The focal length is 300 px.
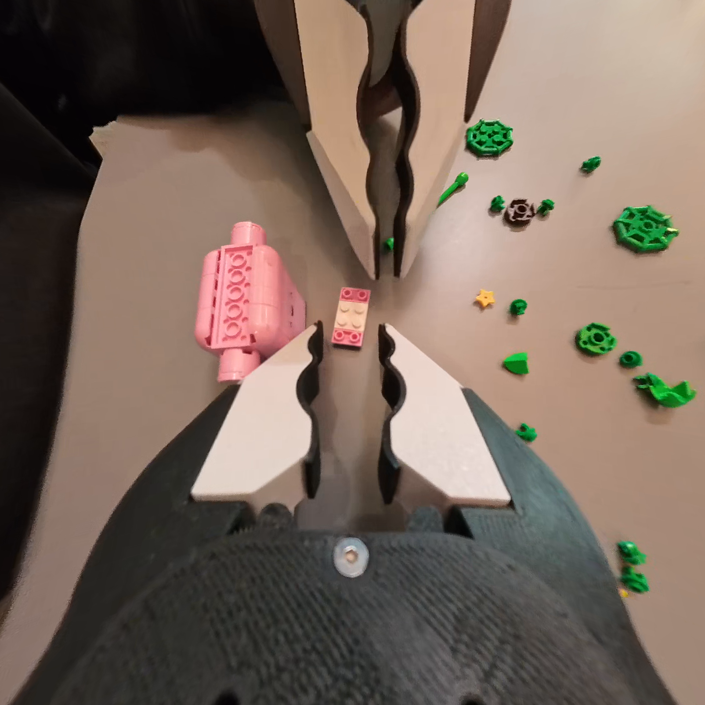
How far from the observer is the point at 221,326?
119 millimetres

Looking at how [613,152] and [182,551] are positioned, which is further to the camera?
[613,152]

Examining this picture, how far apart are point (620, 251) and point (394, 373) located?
158 millimetres

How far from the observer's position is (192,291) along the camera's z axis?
18.1 centimetres

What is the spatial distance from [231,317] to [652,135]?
269 millimetres

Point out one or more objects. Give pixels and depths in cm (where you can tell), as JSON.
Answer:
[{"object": "larger pink brick build", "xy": [244, 305], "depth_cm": 12.3}, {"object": "green stem", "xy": [452, 187]}]

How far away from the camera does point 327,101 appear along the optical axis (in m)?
0.114

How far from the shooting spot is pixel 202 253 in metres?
0.189

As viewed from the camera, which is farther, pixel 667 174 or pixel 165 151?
pixel 165 151

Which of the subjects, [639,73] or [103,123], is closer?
[639,73]

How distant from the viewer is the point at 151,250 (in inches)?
7.62

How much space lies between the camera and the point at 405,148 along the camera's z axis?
0.395ft

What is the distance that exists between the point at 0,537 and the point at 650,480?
295mm

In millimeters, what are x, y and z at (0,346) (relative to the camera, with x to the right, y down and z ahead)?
(-179, -3, 150)

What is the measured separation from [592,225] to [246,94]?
0.262 metres

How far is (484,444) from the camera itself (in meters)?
0.074

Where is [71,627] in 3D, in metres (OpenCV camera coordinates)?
(-0.043, 0.042, 0.045)

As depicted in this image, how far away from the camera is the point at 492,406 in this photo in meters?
0.144
